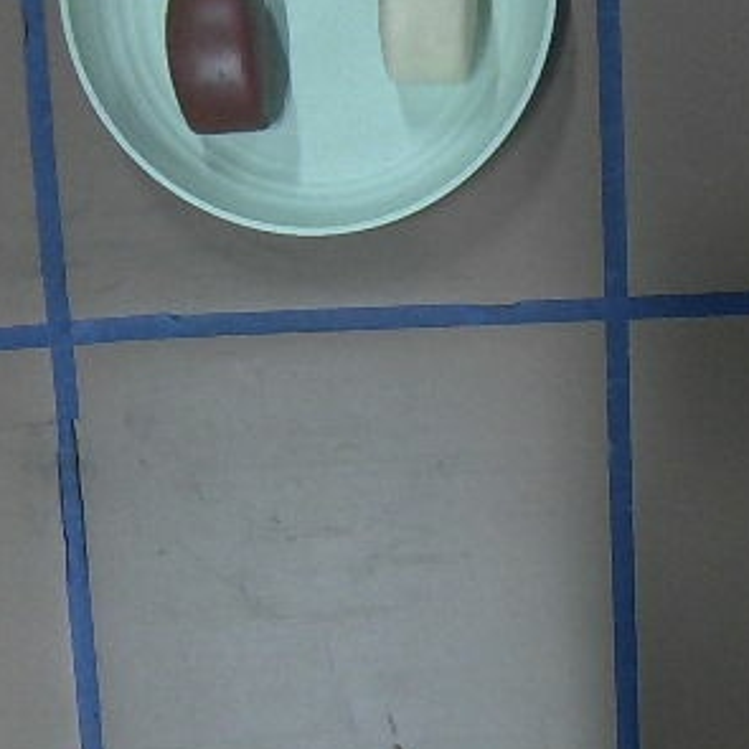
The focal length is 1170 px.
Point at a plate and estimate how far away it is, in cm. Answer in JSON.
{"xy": [308, 186], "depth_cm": 49.6}
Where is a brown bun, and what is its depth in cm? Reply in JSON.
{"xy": [222, 46], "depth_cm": 45.8}
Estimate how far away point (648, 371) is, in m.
0.506
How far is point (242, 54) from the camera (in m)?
0.459
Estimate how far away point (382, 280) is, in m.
0.504
